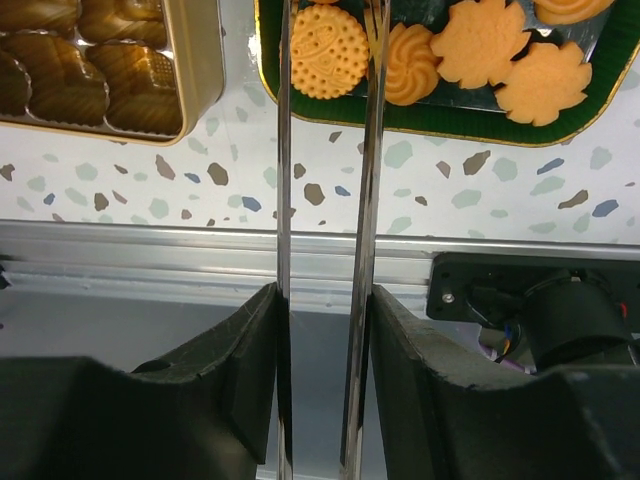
To withdraw sideways from the swirl cookie at (x=412, y=74), should the gripper move to the left or to the right?
Answer: left
Moving the round cookie at (x=330, y=47) horizontally to reach the dark green tray at (x=618, y=44): right or left?
Answer: right
i'm wondering: would 2 inches forward leave the fingertips short of the dark green tray at (x=618, y=44)? Answer yes or no.
Answer: yes
